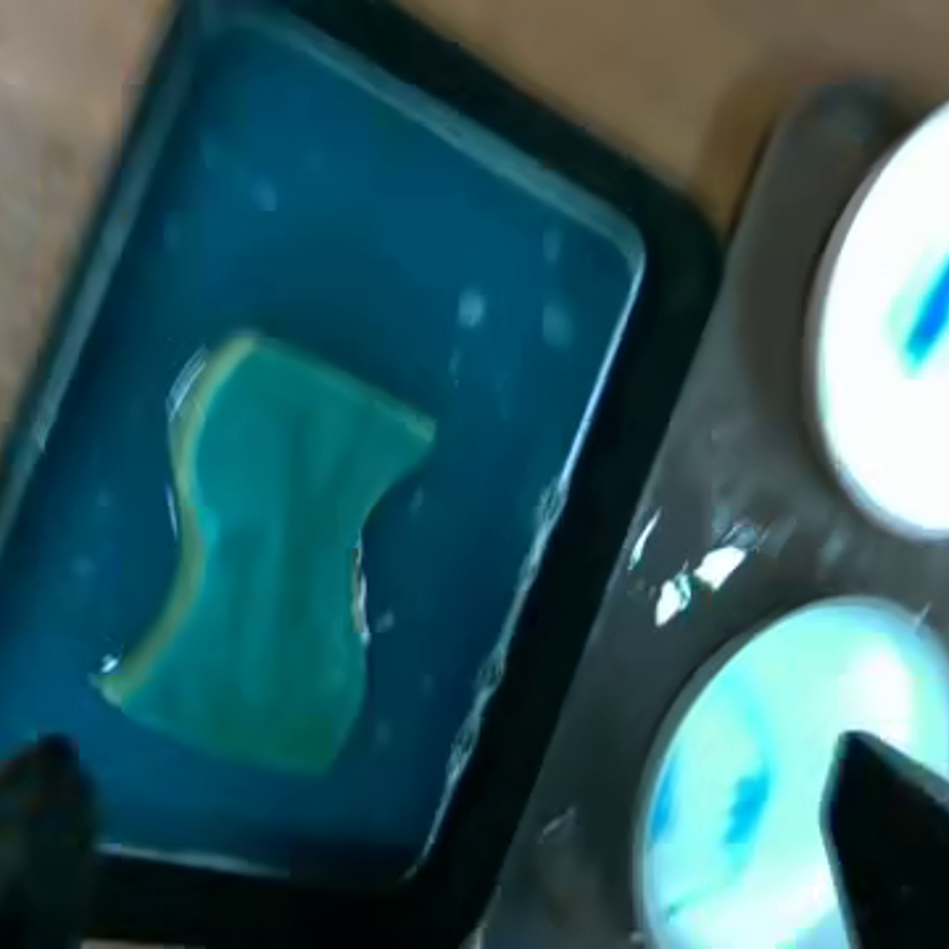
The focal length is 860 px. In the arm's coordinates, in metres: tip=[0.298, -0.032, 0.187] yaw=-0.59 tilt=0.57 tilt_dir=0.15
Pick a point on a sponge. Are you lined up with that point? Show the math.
Sponge: at (262, 586)
Going straight down, the gripper lands at: (206, 549)
Offset right in the image: about 0.016 m
Offset up in the image: about -0.012 m
Image right, in the arm's axes = (cos(yaw), sin(yaw)) = (cos(-0.59), sin(-0.59)) = (0.831, -0.556)
Image up, in the arm's axes = (-sin(yaw), cos(yaw)) = (0.556, 0.831)
Move = offset right * image right + offset up * image up = 0.016 * (0.831, -0.556) + (-0.012) * (0.556, 0.831) = (0.007, -0.019) m
Goal = tip + move = (0.298, -0.032) + (0.007, -0.019) = (0.305, -0.051) m
Length of the move = sqrt(0.007^2 + (-0.019)^2) = 0.02025 m
Lined up (within 0.02 m)? 0.02025 >= 0.02, so no
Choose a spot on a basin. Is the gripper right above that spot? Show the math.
Basin: at (499, 357)
Going straight down, the gripper lands at: (206, 549)
Offset right in the image: about 0.103 m
Offset up in the image: about 0.059 m
Image right, in the arm's axes = (cos(yaw), sin(yaw)) = (cos(-0.59), sin(-0.59)) = (0.831, -0.556)
Image up, in the arm's axes = (-sin(yaw), cos(yaw)) = (0.556, 0.831)
Move = offset right * image right + offset up * image up = 0.103 * (0.831, -0.556) + 0.059 * (0.556, 0.831) = (0.118, -0.008) m
Goal = tip + move = (0.298, -0.032) + (0.118, -0.008) = (0.416, -0.040) m
Length of the move = sqrt(0.118^2 + (-0.008)^2) = 0.118 m
Lined up (within 0.02 m)? 0.118 >= 0.02, so no
